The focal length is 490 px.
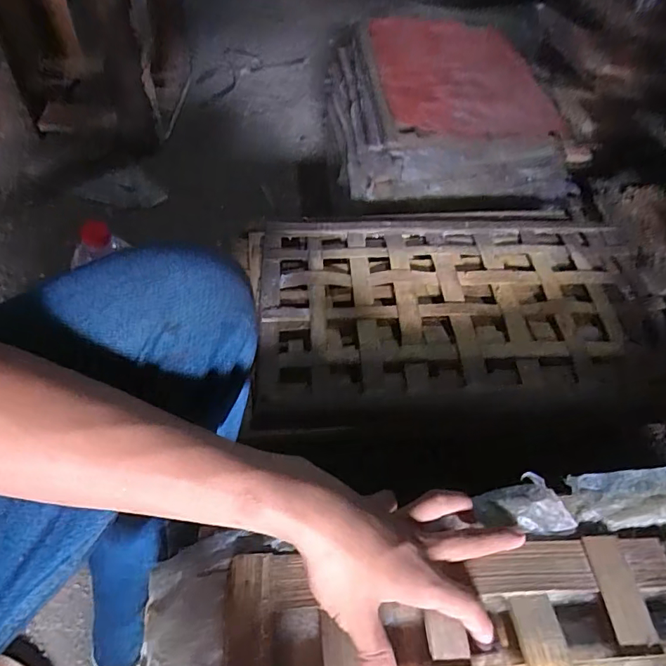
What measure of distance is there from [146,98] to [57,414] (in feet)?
3.920

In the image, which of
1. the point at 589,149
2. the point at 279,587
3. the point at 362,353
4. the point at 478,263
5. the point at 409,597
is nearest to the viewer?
the point at 409,597

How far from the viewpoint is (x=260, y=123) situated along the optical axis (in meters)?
1.355

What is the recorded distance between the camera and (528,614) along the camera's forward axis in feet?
1.084

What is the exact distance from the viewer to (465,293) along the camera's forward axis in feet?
2.223

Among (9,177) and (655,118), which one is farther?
(9,177)

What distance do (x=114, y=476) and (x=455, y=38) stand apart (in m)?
0.998

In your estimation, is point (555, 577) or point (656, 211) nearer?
point (555, 577)

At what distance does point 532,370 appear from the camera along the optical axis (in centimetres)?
60.5

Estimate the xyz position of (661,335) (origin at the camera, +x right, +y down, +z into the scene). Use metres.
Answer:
(0.422, 0.003, 0.634)

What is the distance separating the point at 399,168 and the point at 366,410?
0.456 meters

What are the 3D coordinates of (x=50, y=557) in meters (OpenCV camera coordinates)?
(-0.160, 0.127, 0.280)

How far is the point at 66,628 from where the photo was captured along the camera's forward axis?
0.596 metres

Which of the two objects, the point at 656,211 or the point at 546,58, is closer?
the point at 656,211

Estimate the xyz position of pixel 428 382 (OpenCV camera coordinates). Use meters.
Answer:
(0.116, 0.061, 0.604)

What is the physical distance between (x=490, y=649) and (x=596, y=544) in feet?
0.349

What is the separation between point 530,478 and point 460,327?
285mm

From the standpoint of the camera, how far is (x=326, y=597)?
28.7 centimetres

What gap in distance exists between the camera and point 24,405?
24.4 cm

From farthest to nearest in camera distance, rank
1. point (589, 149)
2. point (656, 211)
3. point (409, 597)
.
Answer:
point (589, 149)
point (656, 211)
point (409, 597)

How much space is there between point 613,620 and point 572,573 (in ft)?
0.112

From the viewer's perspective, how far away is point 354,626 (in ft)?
0.951

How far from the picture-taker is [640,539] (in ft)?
1.183
